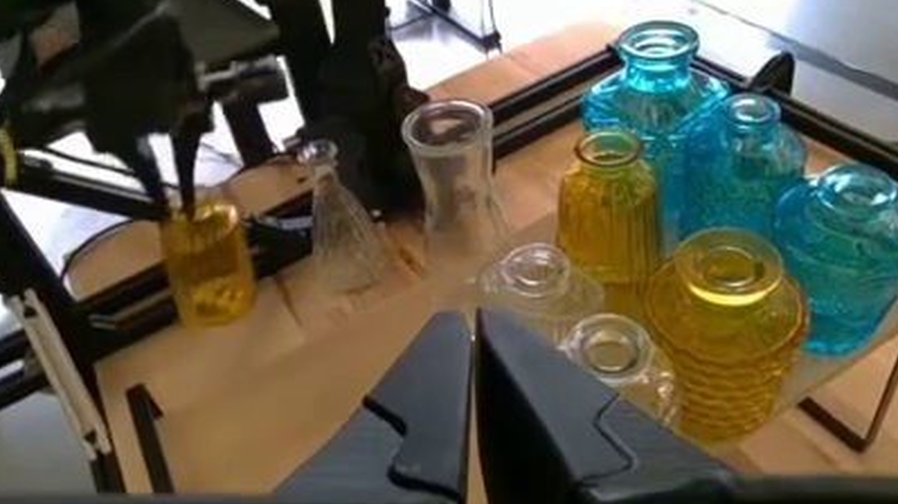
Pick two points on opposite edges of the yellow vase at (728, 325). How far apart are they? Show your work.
True size ≈ 10.0 cm
Opposite edges: (699, 232), (760, 423)
Size in the image = √((760 − 699)² + (423 − 232)²) = 201 px
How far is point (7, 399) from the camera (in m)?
0.663
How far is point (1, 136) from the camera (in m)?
0.452
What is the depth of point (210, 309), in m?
0.551
